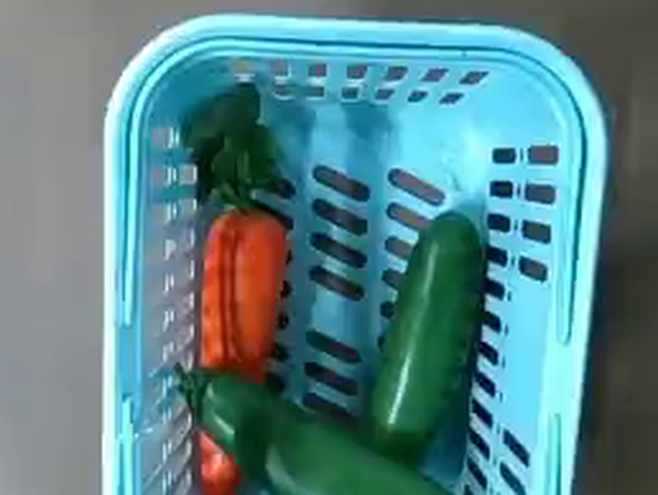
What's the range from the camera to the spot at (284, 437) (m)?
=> 0.497 meters
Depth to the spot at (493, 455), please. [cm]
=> 49.7 centimeters
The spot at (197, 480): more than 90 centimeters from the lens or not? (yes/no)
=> no
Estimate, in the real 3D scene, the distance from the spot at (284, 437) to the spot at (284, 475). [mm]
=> 20 millimeters
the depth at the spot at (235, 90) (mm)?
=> 494 millimeters
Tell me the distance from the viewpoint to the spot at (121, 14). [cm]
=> 54.1 centimeters
